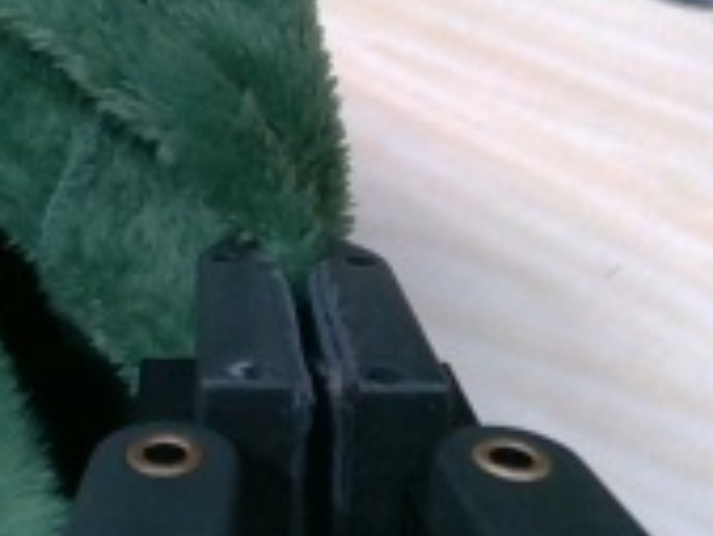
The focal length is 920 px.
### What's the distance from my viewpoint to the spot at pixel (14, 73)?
5.1 inches

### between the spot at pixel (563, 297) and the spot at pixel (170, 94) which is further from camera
the spot at pixel (563, 297)

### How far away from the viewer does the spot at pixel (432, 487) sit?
2.8 inches

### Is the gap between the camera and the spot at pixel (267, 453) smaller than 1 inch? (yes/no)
no

